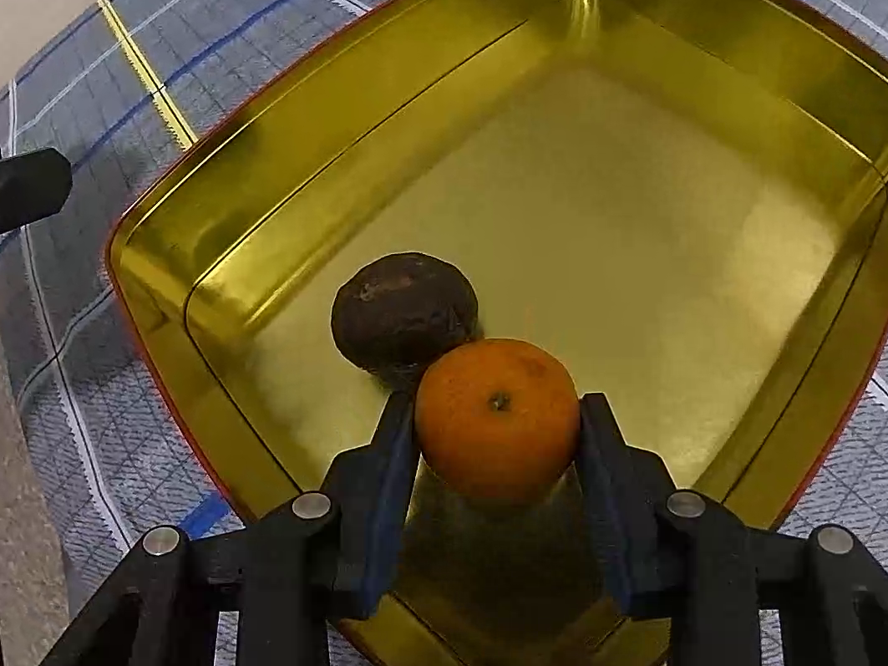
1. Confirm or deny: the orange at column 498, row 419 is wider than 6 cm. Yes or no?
No.
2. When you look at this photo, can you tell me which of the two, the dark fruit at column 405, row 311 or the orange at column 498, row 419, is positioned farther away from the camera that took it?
The dark fruit.
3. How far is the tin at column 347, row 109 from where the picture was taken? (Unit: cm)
17.4 cm.
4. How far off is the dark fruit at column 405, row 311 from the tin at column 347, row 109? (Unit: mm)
89 mm.
